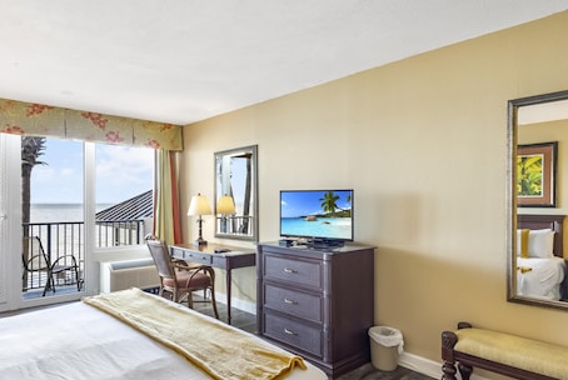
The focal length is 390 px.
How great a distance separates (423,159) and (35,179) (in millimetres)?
4223

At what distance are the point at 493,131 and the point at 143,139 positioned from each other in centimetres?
402

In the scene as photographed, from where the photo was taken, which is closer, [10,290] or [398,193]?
[398,193]

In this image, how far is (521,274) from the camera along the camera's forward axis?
252 centimetres

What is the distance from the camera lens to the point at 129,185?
17.1ft

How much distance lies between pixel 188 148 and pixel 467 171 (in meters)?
3.70

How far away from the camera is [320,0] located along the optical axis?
7.06 ft

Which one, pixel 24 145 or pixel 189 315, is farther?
pixel 24 145

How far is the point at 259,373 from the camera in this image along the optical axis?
5.24 feet

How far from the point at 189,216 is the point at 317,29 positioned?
350cm

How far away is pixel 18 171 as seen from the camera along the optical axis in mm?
4195

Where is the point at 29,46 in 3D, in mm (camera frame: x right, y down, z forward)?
(-1789, -1007, 2610)

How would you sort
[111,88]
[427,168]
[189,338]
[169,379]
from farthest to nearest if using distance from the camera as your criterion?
[111,88], [427,168], [189,338], [169,379]

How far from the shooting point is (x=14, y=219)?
4161 mm

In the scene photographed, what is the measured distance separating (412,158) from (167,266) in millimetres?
2527

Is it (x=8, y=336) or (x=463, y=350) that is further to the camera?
(x=463, y=350)

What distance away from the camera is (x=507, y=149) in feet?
8.43

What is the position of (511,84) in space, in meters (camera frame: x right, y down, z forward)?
(1.44, -0.67, 2.57)

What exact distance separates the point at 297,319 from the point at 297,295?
19 centimetres

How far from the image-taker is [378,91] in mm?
3255

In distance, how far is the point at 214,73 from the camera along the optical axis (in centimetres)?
330

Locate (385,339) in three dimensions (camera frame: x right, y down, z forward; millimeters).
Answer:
(752, 1113, 2968)

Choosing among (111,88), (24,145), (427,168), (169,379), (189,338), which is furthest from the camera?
(24,145)
